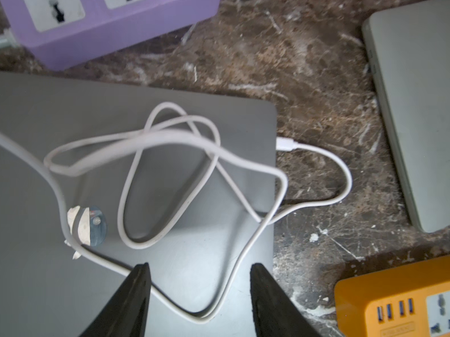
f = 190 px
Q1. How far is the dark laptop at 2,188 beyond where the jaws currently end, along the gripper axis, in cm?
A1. 5.4

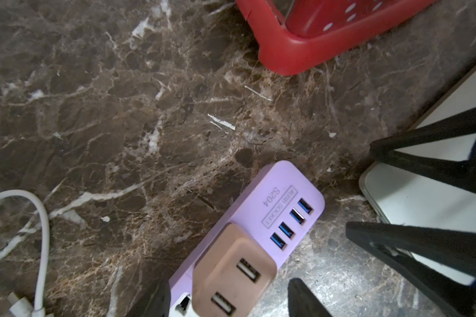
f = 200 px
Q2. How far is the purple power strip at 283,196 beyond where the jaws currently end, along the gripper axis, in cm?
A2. 6.0

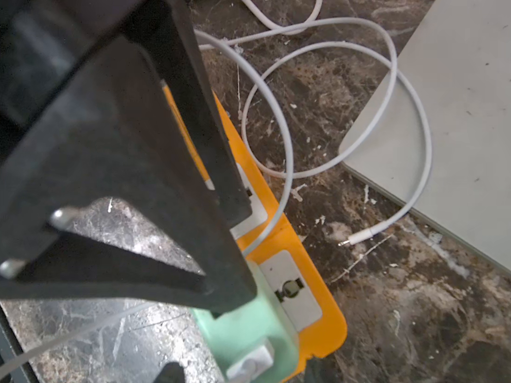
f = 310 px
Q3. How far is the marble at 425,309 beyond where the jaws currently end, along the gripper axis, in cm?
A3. 6.2

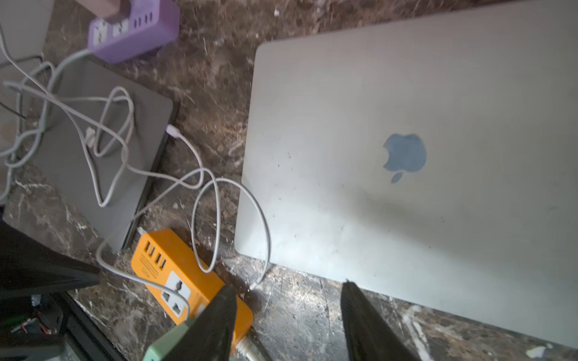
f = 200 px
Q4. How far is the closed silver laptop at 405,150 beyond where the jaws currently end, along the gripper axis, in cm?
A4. 9.2

